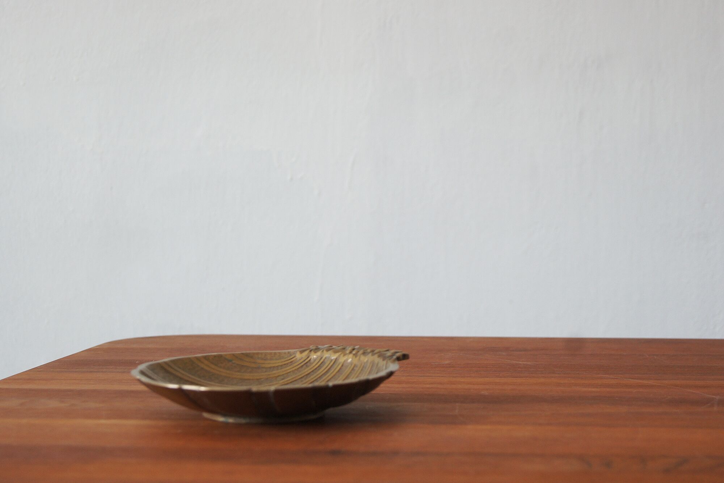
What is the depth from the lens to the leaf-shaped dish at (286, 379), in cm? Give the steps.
Edges: (132, 374), (408, 355)
Actual size parallel to the image plane ≈ 15.9 cm
Size in the image = √((408 - 132)² + (374 - 355)²) = 277 px
Focal length ≈ 1510 px
Distance = focal length × actual size / size in the image = 1510 × 15.9 / 277 = 86.7 cm
